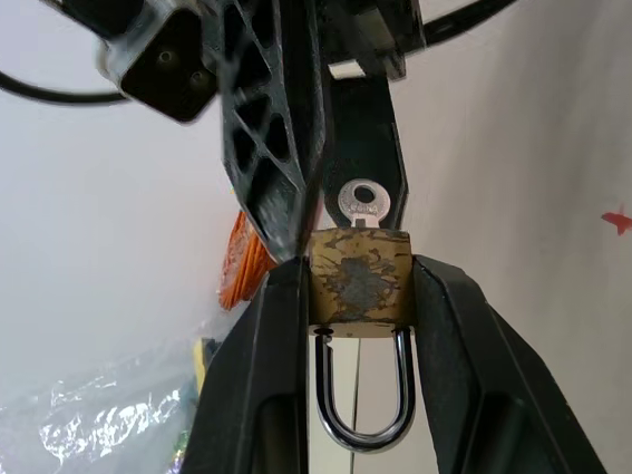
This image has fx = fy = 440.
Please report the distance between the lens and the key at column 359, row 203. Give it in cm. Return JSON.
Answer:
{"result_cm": 11.7}
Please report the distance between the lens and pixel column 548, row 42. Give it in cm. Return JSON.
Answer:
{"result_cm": 23.1}
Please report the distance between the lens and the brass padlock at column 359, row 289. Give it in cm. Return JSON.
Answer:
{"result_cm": 9.0}
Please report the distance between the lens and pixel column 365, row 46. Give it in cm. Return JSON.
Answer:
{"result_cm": 12.5}
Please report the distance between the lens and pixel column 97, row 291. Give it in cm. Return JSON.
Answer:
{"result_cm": 61.8}
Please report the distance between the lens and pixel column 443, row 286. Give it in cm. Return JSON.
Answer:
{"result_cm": 7.8}
